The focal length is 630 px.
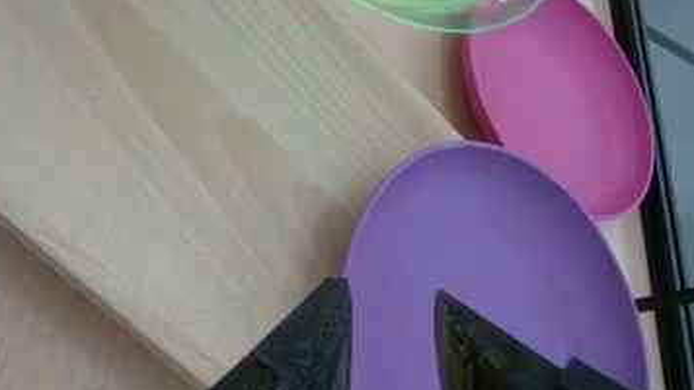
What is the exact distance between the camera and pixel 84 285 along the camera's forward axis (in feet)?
0.733

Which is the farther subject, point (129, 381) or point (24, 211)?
point (129, 381)

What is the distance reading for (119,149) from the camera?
0.805 feet

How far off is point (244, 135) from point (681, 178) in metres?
2.296

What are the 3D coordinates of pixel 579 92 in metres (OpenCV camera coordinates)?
(0.181, -0.080, 0.503)

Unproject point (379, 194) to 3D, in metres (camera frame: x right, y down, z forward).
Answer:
(0.014, 0.000, 0.282)

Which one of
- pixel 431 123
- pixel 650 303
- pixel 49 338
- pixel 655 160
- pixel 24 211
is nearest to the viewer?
pixel 24 211

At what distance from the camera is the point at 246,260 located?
0.262 metres

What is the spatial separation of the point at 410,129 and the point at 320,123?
5.7 cm

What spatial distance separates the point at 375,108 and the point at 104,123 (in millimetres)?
139

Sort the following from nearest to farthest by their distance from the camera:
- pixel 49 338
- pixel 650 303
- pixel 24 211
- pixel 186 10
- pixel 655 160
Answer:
pixel 24 211 < pixel 49 338 < pixel 186 10 < pixel 650 303 < pixel 655 160

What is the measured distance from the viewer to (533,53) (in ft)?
1.581

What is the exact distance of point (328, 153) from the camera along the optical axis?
0.993ft

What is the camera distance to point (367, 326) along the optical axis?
275 mm

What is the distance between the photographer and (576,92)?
19.69 inches

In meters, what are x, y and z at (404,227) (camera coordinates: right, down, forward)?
(0.027, 0.015, 0.301)

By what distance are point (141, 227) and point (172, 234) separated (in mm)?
13

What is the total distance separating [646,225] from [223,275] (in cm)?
38.1

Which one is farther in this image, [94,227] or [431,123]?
[431,123]

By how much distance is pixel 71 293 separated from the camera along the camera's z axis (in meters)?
0.257

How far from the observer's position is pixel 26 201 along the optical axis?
220 mm

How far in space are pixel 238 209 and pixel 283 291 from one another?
0.039 m

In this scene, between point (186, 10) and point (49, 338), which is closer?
point (49, 338)
